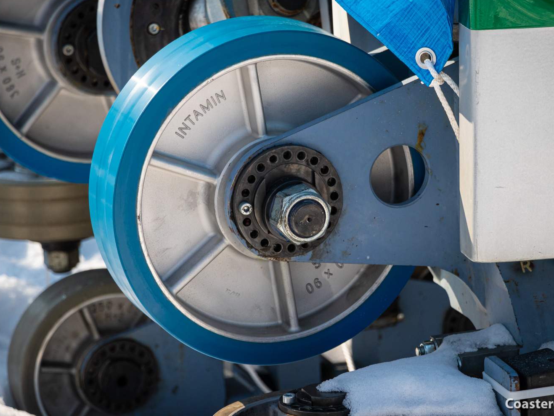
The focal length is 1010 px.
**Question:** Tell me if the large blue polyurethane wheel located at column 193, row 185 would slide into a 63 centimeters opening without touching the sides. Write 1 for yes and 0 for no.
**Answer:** 1

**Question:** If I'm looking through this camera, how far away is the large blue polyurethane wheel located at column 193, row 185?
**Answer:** Close to 107.6 centimeters.

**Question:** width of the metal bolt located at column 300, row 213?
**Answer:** I'd say 6.2 centimeters.

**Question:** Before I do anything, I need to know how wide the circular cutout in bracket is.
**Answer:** It measures about 7.0 centimeters.

